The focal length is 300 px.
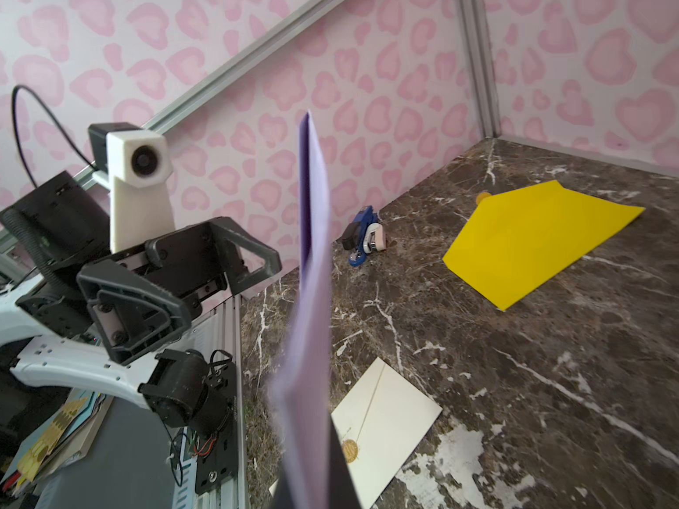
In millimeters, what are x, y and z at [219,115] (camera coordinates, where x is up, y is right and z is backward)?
(259, -242, -571)

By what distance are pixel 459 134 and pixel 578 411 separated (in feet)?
1.951

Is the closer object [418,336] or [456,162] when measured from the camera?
[418,336]

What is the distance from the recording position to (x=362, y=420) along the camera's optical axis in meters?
0.391

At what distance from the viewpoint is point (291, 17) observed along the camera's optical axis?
511 millimetres

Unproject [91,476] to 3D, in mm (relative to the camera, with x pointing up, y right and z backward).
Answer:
(-405, -485, -524)

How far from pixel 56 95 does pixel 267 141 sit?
372 mm

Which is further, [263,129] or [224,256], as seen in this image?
[263,129]

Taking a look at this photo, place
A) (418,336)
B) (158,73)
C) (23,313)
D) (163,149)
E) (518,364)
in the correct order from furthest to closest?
1. (158,73)
2. (418,336)
3. (518,364)
4. (23,313)
5. (163,149)

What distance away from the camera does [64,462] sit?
55.3cm

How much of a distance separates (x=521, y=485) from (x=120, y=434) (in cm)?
70.3

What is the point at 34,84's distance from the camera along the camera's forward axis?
0.455 meters

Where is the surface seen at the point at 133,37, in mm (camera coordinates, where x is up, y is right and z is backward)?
(347, -354, -477)

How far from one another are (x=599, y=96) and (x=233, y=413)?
30.05 inches

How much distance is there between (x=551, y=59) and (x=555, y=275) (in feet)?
1.197

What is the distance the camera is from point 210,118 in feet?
1.864

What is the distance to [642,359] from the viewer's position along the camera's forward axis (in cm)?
32.2

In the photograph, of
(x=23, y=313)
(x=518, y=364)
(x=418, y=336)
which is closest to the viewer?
(x=23, y=313)

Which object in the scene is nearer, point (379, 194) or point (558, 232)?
point (558, 232)

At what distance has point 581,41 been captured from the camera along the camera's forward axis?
489 millimetres

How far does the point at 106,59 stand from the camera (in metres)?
0.475

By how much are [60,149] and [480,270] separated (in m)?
0.762

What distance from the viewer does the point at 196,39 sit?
0.506 metres
